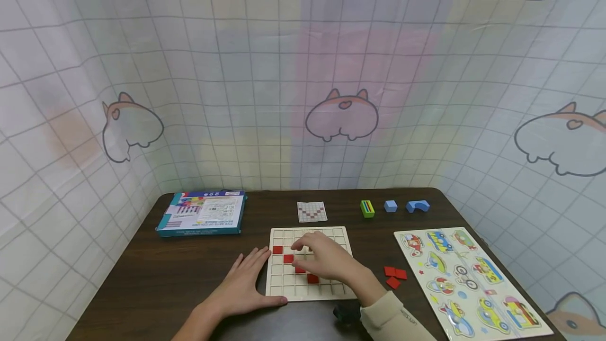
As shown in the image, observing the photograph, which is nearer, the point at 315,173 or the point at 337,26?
the point at 337,26

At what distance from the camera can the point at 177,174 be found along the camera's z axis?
0.81m

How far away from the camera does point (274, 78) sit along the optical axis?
0.60m

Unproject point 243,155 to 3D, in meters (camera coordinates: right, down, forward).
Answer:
(-0.198, -0.055, 0.768)

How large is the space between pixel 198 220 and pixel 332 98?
54.3 centimetres

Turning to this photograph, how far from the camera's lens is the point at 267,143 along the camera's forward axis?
73.5cm

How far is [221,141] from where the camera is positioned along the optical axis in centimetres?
72.8

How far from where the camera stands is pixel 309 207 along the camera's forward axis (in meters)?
0.79

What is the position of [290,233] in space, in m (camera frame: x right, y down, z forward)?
(-0.039, 0.206, 0.694)

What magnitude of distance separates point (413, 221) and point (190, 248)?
2.212 ft

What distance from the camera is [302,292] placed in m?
0.55

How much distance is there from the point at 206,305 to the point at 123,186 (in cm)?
40.0

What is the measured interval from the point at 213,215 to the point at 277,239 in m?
0.21

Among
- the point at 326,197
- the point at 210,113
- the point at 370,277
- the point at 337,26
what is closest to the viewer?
the point at 370,277

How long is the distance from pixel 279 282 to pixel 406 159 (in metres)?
0.59

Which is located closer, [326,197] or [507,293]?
[507,293]

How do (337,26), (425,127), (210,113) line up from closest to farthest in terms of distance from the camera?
(337,26)
(210,113)
(425,127)

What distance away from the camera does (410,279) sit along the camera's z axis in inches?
23.00

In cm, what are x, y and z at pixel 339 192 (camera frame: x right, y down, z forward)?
(13.4, 9.1, 87.6)

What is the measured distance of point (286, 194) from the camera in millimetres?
865

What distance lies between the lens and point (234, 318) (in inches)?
19.28

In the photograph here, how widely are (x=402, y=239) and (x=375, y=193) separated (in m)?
0.23

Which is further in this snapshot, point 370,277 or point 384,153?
point 384,153
